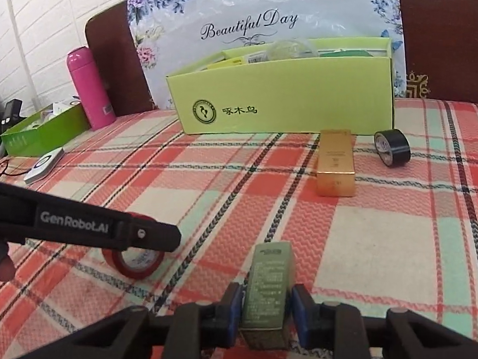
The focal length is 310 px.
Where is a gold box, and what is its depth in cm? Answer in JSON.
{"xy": [336, 177], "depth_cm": 23.9}
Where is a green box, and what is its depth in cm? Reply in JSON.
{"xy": [320, 93], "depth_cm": 30.7}
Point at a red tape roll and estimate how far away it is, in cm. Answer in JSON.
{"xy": [136, 263], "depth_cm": 20.5}
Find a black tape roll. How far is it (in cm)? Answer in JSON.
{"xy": [391, 144], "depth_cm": 25.5}
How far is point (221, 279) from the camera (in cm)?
20.1
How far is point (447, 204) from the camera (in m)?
0.216
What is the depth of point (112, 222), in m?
0.118
